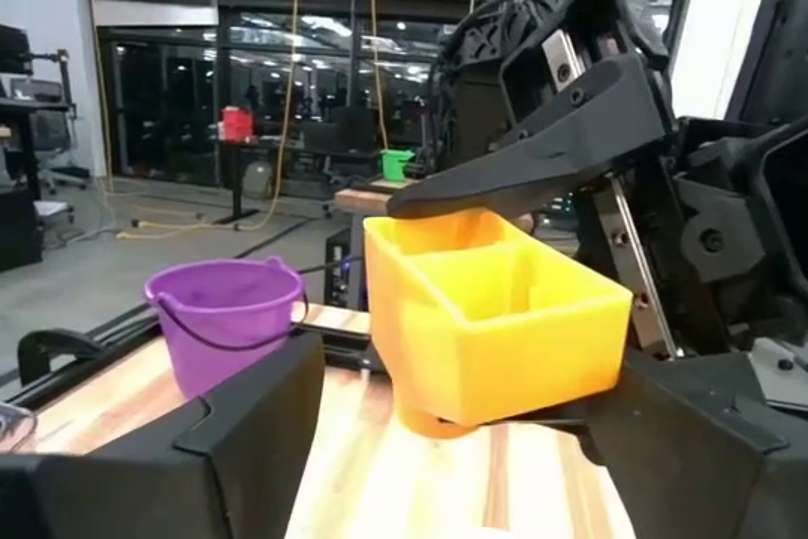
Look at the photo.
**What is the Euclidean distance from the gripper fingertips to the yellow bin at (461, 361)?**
2.4 centimeters

